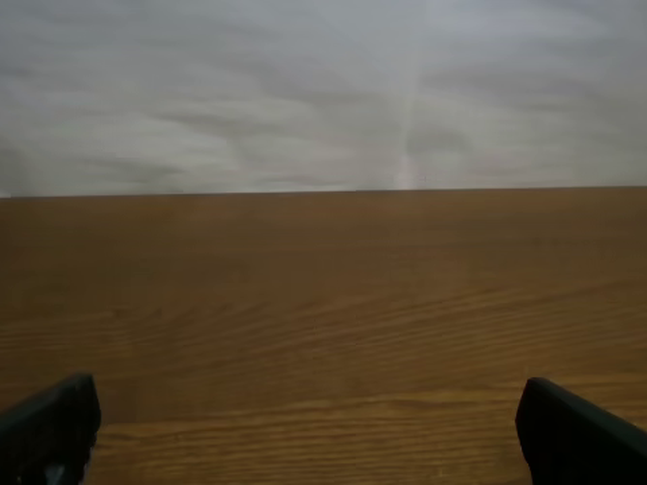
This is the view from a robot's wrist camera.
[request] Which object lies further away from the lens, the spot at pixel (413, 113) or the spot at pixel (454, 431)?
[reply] The spot at pixel (413, 113)
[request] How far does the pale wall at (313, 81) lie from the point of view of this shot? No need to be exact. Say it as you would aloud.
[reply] Fifty-eight centimetres
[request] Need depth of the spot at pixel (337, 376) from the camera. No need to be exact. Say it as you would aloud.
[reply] Thirty-four centimetres
